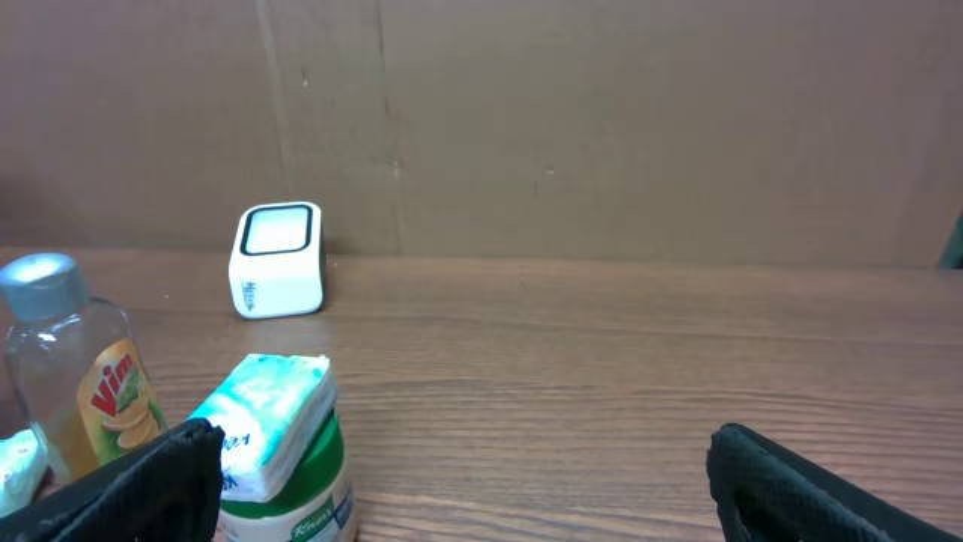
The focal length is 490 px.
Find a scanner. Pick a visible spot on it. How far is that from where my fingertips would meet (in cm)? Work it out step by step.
Where the fingertips would meet: pixel (476, 448), depth ≈ 9.5 cm
Scanner: pixel (279, 259), depth ≈ 49.4 cm
Ahead = object depth − fingertip depth = 49.4 − 9.5 = 39.9 cm
Right of the fingertips ≈ -20.1 cm
Down from the fingertips ≈ -4.4 cm
Total distance = √(ahead² + right² + down²) = √(39.9² + (-20.1)² + (-4.4)²) = 44.9 cm
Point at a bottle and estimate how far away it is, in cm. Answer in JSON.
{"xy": [68, 375], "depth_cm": 25.0}
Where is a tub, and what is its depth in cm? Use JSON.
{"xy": [316, 479], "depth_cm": 23.3}
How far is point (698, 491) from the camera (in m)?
0.304
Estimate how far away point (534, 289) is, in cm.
55.6
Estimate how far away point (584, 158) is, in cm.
57.3
